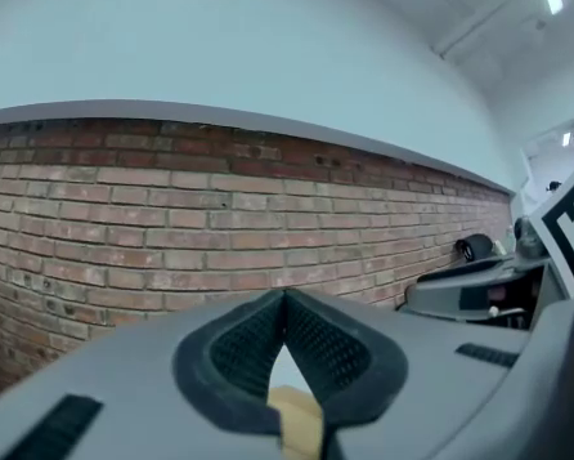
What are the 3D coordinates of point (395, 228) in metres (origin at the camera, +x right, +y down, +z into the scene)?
(0.467, 0.006, 0.782)

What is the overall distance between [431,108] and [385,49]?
44.2 cm

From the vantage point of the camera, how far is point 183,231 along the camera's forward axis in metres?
0.504

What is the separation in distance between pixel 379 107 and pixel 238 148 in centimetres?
58.0

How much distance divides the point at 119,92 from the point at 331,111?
630 millimetres

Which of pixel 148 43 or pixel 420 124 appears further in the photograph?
pixel 420 124

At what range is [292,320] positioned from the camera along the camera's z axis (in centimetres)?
10.8

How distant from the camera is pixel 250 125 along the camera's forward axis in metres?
0.518

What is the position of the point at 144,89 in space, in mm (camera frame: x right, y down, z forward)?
(-372, -348, 348)

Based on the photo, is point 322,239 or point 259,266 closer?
point 259,266

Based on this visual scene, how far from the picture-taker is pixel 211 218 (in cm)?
53.4

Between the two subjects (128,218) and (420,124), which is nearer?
(128,218)

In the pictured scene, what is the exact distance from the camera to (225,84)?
0.426m

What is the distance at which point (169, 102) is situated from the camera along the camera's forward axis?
37.5 cm

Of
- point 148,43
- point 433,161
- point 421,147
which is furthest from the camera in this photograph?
point 433,161

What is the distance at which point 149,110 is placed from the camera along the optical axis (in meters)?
0.393

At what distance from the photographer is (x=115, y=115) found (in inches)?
15.05

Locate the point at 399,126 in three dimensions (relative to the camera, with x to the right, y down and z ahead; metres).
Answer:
(0.479, -0.415, 0.674)

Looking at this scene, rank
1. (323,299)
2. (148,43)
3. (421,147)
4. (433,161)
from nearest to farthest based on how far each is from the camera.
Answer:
(323,299) → (148,43) → (421,147) → (433,161)

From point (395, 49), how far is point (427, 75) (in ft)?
1.080

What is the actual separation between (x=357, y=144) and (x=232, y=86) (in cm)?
47.9

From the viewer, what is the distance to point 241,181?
0.569 meters

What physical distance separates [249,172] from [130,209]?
1.207 ft
